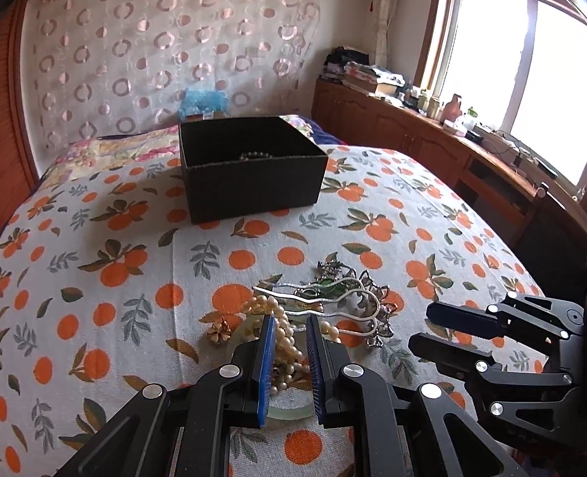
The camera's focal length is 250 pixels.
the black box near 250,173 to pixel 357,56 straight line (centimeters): 217.3
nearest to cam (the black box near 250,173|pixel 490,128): black box near 250,173
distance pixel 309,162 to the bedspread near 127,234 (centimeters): 17.6
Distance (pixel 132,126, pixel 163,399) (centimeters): 213.9
